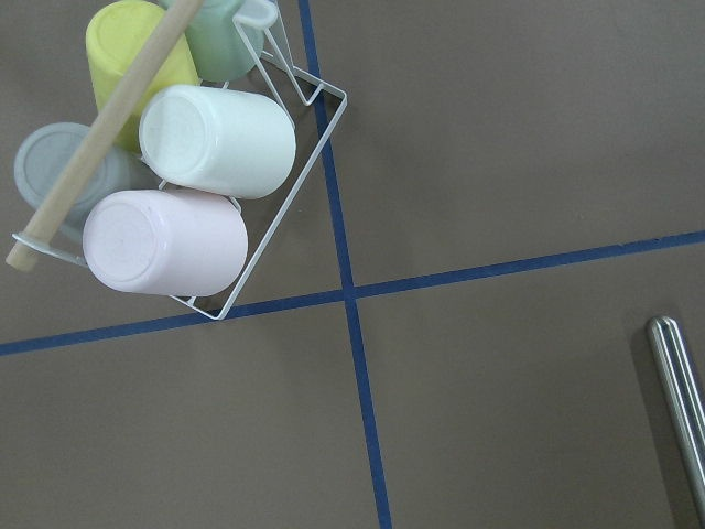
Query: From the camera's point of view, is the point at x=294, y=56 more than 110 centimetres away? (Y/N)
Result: N.
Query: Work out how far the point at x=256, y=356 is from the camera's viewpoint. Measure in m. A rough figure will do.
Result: 0.43
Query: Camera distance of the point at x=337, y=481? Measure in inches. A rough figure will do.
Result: 16
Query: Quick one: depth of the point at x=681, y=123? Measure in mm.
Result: 448
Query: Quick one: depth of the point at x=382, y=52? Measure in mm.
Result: 469
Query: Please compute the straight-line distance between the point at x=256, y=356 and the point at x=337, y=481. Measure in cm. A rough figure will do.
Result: 12
